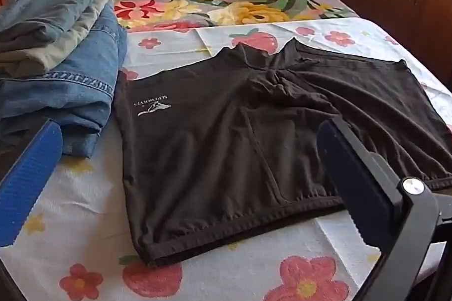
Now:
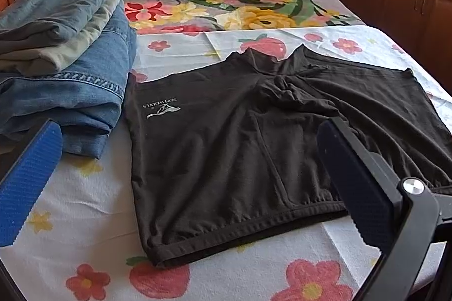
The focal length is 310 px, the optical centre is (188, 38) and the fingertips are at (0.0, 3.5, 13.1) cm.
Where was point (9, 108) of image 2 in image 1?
out of view
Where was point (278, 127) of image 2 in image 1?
[270, 123]
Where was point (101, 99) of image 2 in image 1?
[90, 98]
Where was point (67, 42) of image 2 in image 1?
[54, 42]
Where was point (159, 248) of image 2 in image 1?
[150, 247]
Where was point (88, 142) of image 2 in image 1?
[79, 141]
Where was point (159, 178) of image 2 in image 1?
[150, 177]
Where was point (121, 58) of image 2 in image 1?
[110, 57]
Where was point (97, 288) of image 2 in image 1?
[91, 288]
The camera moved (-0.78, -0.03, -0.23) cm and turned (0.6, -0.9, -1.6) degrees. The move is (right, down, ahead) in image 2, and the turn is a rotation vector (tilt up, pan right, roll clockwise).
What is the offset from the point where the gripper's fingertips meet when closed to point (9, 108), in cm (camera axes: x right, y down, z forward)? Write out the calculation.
In image 1: out of view, so can't triangulate
Depth: about 24.9 cm
Right of the camera: about -16.7 cm
Down from the camera: about 6.6 cm
Offset = (right, down, depth) - fingertips = (-16.7, 6.6, 24.9) - (0.0, 3.5, 13.1) = (-16.7, 3.1, 11.8) cm
Between the fingers? no
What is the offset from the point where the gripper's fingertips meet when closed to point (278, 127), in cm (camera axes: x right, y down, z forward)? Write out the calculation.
In image 1: (270, 123)
Lens distortion: small
With the camera's turn undone = (270, 123) rotated by (-0.6, 0.9, 1.6) degrees = (273, 129)
Parallax in x = 273 - 278 = -5 px, too small to triangulate
Depth: about 32.5 cm
Right of the camera: about 10.1 cm
Down from the camera: about 10.0 cm
Offset = (right, down, depth) - fingertips = (10.1, 10.0, 32.5) - (0.0, 3.5, 13.1) = (10.1, 6.5, 19.4) cm
Between the fingers? no
